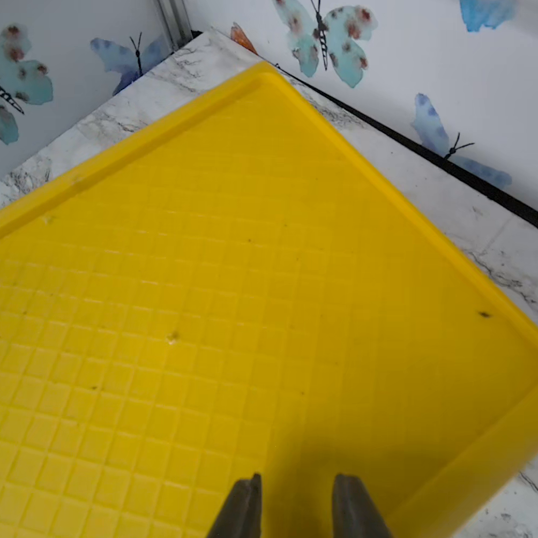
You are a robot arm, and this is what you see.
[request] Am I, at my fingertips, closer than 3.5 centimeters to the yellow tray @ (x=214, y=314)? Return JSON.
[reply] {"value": false}
